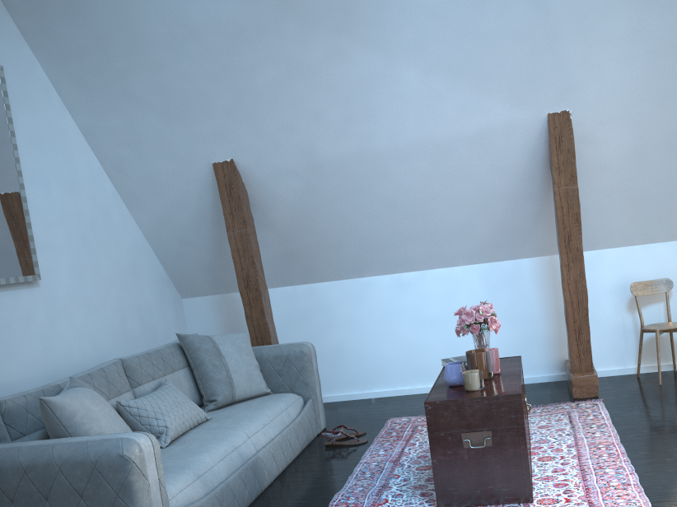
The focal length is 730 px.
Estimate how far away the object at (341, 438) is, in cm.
448.5
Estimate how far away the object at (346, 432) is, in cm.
464.5
